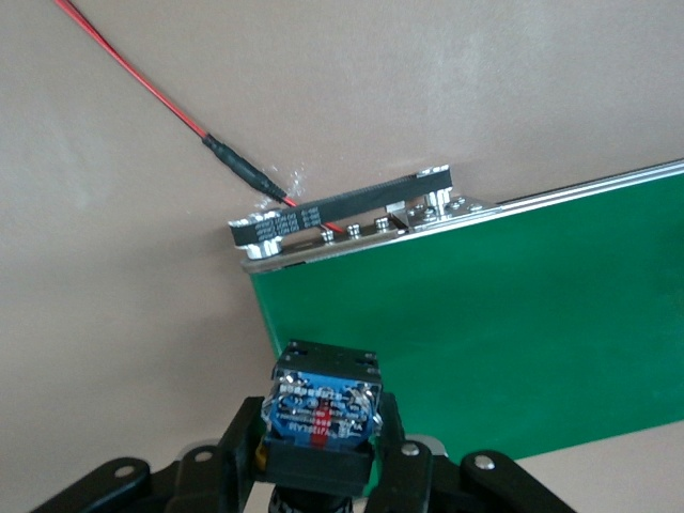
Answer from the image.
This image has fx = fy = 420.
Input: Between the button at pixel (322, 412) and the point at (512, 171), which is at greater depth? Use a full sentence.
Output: Of the button at pixel (322, 412) and the point at (512, 171), the camera is farther from the point at (512, 171).
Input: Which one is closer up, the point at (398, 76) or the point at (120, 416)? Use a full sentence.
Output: In the depth comparison of the point at (398, 76) and the point at (120, 416), the closer one is the point at (398, 76).
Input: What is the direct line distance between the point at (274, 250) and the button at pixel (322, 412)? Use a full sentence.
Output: A straight line from the point at (274, 250) to the button at pixel (322, 412) would be 10.2 centimetres long.
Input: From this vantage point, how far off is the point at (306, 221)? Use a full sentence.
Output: By my estimate, the point at (306, 221) is 21.0 centimetres from the camera.
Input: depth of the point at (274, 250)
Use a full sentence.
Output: Relative to the camera, the point at (274, 250) sits at a depth of 21.2 centimetres.
